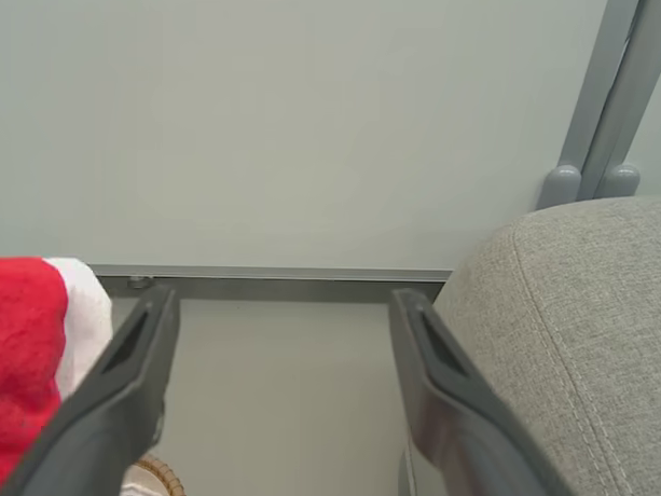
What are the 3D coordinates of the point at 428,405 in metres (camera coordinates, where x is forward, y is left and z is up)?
(0.086, -0.015, -0.025)

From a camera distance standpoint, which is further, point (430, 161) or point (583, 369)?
point (430, 161)

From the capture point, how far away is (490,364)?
1.034 feet

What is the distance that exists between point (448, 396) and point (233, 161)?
57.5 centimetres

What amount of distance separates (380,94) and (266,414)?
0.39 meters

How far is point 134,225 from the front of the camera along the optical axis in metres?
0.68

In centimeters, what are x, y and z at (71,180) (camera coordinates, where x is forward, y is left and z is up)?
(63.5, 32.6, 8.6)

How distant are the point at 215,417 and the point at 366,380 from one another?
0.631ft

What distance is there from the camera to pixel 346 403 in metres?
0.64

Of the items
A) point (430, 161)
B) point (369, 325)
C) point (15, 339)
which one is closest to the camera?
point (15, 339)

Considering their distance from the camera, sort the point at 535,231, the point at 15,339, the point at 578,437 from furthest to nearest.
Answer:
the point at 535,231 > the point at 578,437 > the point at 15,339

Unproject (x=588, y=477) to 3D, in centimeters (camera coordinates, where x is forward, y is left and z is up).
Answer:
(23.5, -10.9, -9.8)

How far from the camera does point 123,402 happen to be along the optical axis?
7.8cm

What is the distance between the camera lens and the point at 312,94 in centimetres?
58.4

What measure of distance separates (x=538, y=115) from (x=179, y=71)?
1.295 feet

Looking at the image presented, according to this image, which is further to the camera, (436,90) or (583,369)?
(436,90)

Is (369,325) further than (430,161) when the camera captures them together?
Yes

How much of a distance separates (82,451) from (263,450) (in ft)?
1.82

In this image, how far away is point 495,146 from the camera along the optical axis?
63.0cm

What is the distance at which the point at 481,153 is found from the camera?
634 millimetres

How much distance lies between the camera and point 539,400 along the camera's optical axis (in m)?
0.27

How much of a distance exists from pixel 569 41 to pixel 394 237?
286 mm

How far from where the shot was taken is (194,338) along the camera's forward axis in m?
0.71
